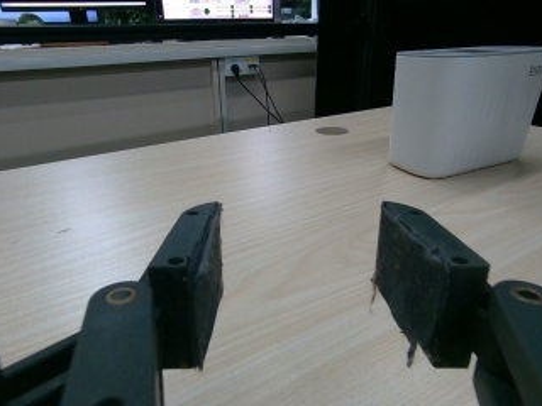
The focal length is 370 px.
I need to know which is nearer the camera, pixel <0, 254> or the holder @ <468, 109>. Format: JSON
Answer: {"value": "pixel <0, 254>"}
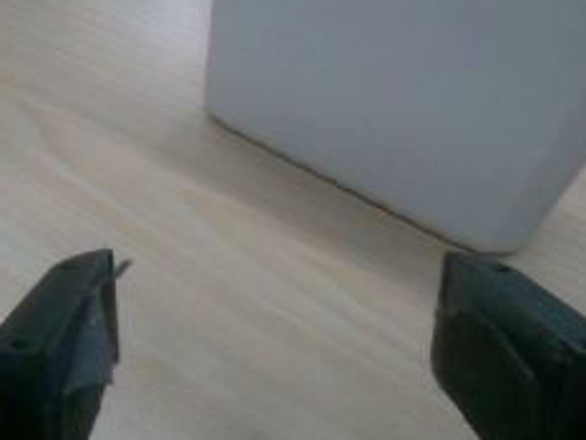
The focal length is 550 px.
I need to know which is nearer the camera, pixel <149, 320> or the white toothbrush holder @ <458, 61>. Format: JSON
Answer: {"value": "pixel <149, 320>"}
